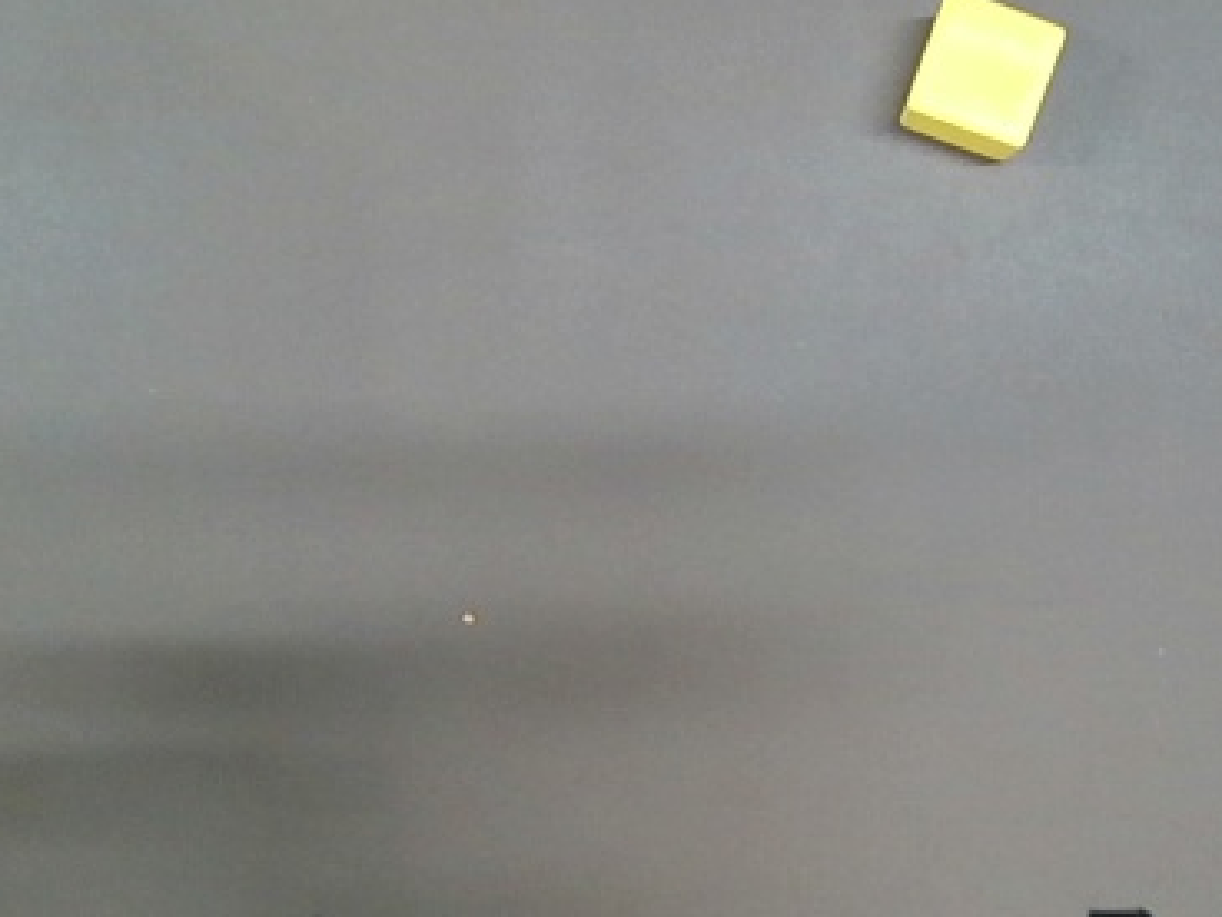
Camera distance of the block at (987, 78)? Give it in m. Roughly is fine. The depth is 0.51 meters.
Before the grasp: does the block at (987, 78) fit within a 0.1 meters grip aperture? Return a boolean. True
